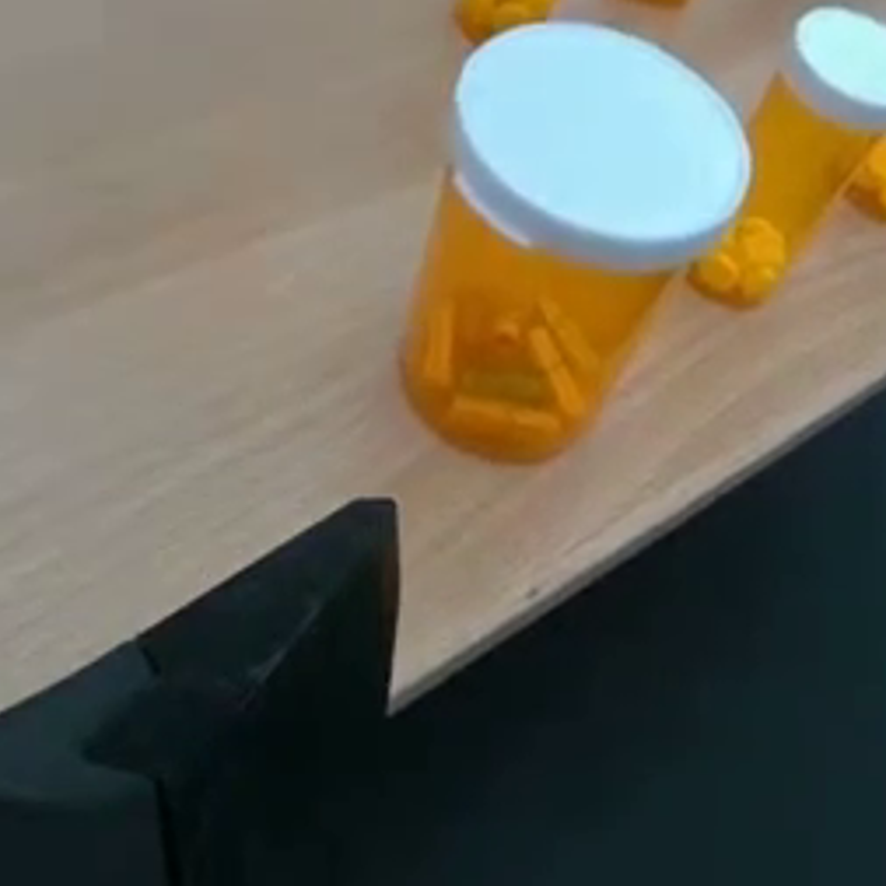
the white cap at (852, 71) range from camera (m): 0.198
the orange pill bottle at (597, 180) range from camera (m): 0.157
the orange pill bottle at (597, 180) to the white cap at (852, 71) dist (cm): 6.7
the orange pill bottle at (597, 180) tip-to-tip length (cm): 7.4
